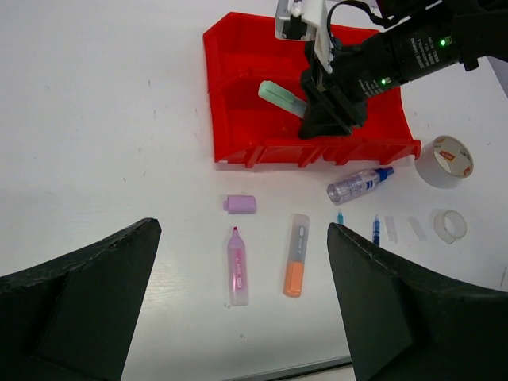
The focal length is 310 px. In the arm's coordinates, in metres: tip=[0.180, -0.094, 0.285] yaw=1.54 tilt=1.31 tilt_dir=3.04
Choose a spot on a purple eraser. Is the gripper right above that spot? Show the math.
Purple eraser: at (240, 204)
Spot straight below the gripper: (191, 291)
Offset right in the picture ≈ 0.057 m
Offset up in the picture ≈ 0.119 m
Picture right, in the arm's axes = (cos(yaw), sin(yaw)) = (cos(1.54), sin(1.54)) = (0.031, 1.000)
Picture up, in the arm's axes = (-sin(yaw), cos(yaw)) = (-1.000, 0.031)
Move = offset right × picture right + offset up × picture up = 0.057 × (0.031, 1.000) + 0.119 × (-1.000, 0.031) = (-0.117, 0.061) m
Goal = tip + move = (0.180, -0.094) + (-0.117, 0.061) = (0.063, -0.033) m
Distance to move = √((-0.117)² + 0.061²) = 0.132 m
Lined up (within 0.02 m)? 0.132 ≥ 0.02, so no
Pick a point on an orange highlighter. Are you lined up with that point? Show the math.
Orange highlighter: at (297, 265)
Spot straight below the gripper: (191, 291)
Offset right in the picture ≈ 0.139 m
Offset up in the picture ≈ 0.038 m
Picture right, in the arm's axes = (cos(yaw), sin(yaw)) = (cos(1.54), sin(1.54)) = (0.031, 1.000)
Picture up, in the arm's axes = (-sin(yaw), cos(yaw)) = (-1.000, 0.031)
Move = offset right × picture right + offset up × picture up = 0.139 × (0.031, 1.000) + 0.038 × (-1.000, 0.031) = (-0.034, 0.140) m
Goal = tip + move = (0.180, -0.094) + (-0.034, 0.140) = (0.146, 0.046) m
Distance to move = √((-0.034)² + 0.140²) = 0.144 m
Lined up (within 0.02 m)? 0.144 ≥ 0.02, so no
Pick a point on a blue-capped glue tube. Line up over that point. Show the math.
Blue-capped glue tube: at (359, 184)
Spot straight below the gripper: (191, 291)
Offset right in the picture ≈ 0.243 m
Offset up in the picture ≈ 0.168 m
Picture right, in the arm's axes = (cos(yaw), sin(yaw)) = (cos(1.54), sin(1.54)) = (0.031, 1.000)
Picture up, in the arm's axes = (-sin(yaw), cos(yaw)) = (-1.000, 0.031)
Move = offset right × picture right + offset up × picture up = 0.243 × (0.031, 1.000) + 0.168 × (-1.000, 0.031) = (-0.160, 0.248) m
Goal = tip + move = (0.180, -0.094) + (-0.160, 0.248) = (0.020, 0.154) m
Distance to move = √((-0.160)² + 0.248²) = 0.295 m
Lined up to begin with (within 0.02 m)? 0.295 ≥ 0.02, so no
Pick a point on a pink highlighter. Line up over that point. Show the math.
Pink highlighter: at (237, 265)
Spot straight below the gripper: (191, 291)
Offset right in the picture ≈ 0.057 m
Offset up in the picture ≈ 0.035 m
Picture right, in the arm's axes = (cos(yaw), sin(yaw)) = (cos(1.54), sin(1.54)) = (0.031, 1.000)
Picture up, in the arm's axes = (-sin(yaw), cos(yaw)) = (-1.000, 0.031)
Move = offset right × picture right + offset up × picture up = 0.057 × (0.031, 1.000) + 0.035 × (-1.000, 0.031) = (-0.033, 0.058) m
Goal = tip + move = (0.180, -0.094) + (-0.033, 0.058) = (0.147, -0.036) m
Distance to move = √((-0.033)² + 0.058²) = 0.067 m
Lined up to begin with (within 0.02 m)? 0.067 ≥ 0.02, so no
